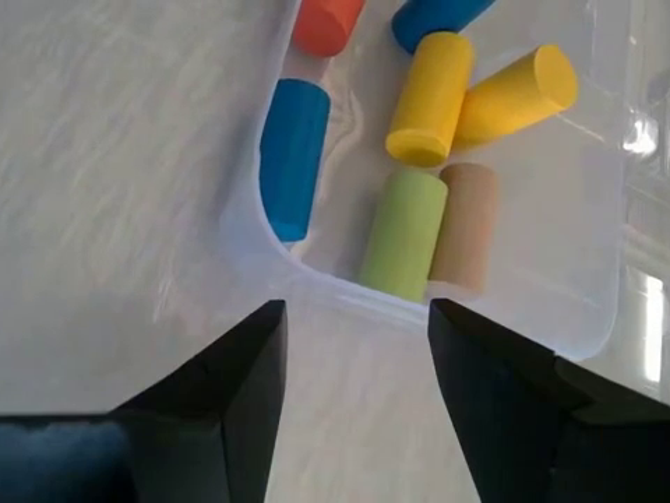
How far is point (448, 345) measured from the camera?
0.09 metres

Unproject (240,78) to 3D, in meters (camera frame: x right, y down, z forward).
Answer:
(-0.043, -0.079, 0.206)

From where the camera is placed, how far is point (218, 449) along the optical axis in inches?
2.30

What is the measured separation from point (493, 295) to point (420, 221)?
8.6 centimetres

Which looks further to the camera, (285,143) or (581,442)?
(285,143)

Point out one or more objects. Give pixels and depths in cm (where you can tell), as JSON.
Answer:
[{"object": "pale tabletop", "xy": [49, 210], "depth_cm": 16.3}, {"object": "clear bin", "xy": [620, 210]}]

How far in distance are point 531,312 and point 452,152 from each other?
4.01 inches

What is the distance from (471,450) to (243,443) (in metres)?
0.04

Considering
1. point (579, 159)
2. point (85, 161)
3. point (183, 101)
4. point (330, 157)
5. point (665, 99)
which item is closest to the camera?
point (85, 161)

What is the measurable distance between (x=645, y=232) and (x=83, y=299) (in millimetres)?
353

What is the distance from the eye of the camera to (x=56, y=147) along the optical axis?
167 mm

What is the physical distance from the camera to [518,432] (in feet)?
0.23

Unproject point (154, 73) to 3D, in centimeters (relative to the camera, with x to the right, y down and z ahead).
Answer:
(-7.7, -7.6, 18.8)

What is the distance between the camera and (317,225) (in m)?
0.21

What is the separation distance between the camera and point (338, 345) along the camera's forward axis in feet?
0.68

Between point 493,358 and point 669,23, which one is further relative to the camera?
point 669,23

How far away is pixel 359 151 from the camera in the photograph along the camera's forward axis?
229mm

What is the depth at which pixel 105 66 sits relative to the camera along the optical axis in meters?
0.18
